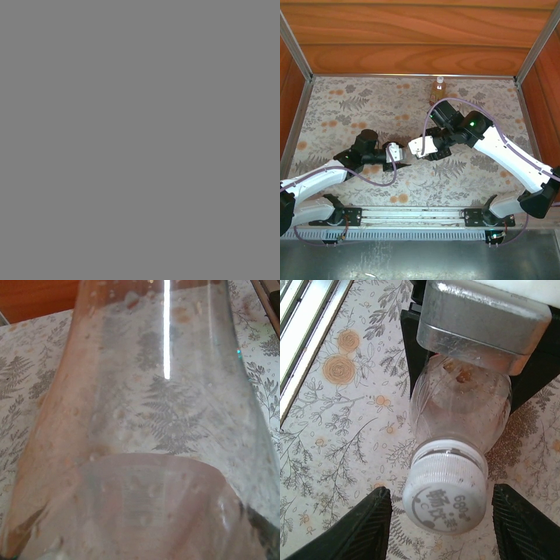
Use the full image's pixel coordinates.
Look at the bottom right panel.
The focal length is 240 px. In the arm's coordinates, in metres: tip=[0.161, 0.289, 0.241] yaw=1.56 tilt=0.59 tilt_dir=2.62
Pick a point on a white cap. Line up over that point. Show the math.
White cap: at (445, 495)
Where the gripper would land: (442, 496)
Offset right in the picture ≈ -0.002 m
Offset up in the picture ≈ 0.004 m
Picture right, in the arm's axes = (cos(yaw), sin(yaw)) = (cos(1.56), sin(1.56)) = (0.011, 1.000)
Picture up, in the arm's axes = (-sin(yaw), cos(yaw)) = (-1.000, 0.011)
Move = offset right × picture right + offset up × picture up = -0.002 × (0.011, 1.000) + 0.004 × (-1.000, 0.011) = (-0.004, -0.002) m
Target = tip + move = (0.161, 0.289) + (-0.004, -0.002) = (0.157, 0.287) m
Length of the move = √((-0.004)² + (-0.002)²) = 0.004 m
Lined up to begin with (within 0.02 m)? 0.004 < 0.02, so yes
